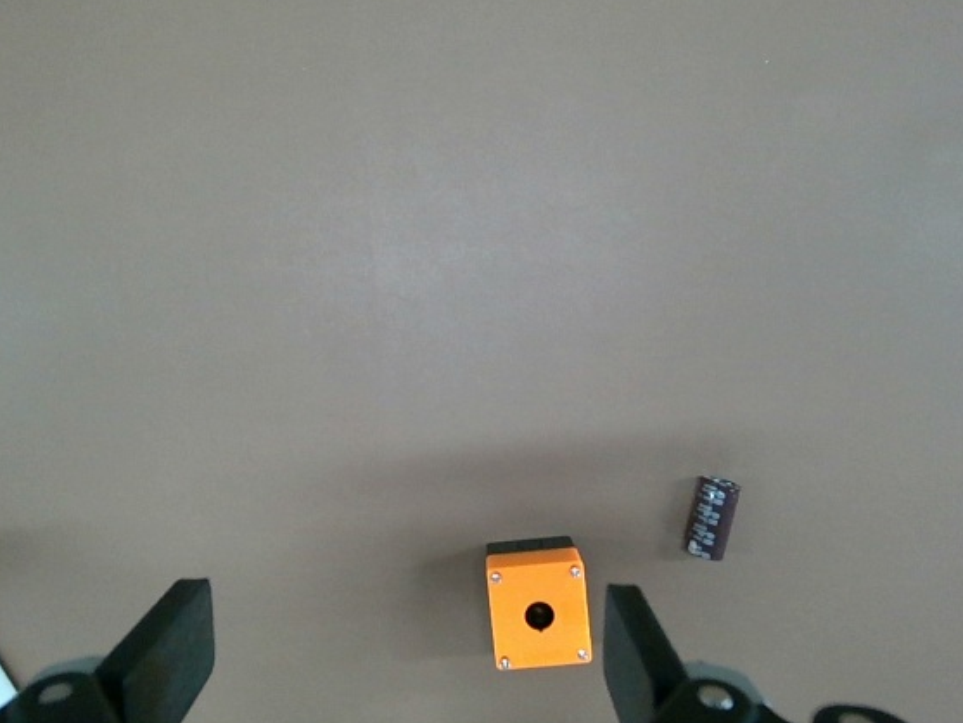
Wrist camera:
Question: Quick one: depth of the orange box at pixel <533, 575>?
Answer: 49.7 centimetres

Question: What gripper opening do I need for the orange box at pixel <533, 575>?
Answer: 7.2 centimetres

